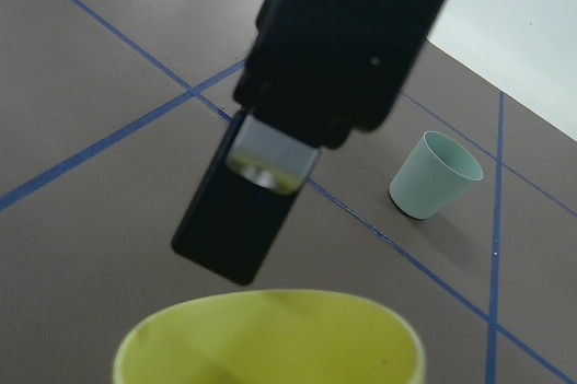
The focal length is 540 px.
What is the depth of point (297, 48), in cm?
11.0
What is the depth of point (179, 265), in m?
0.42
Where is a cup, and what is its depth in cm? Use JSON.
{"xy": [439, 170], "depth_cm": 57.0}
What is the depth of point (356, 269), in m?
0.50
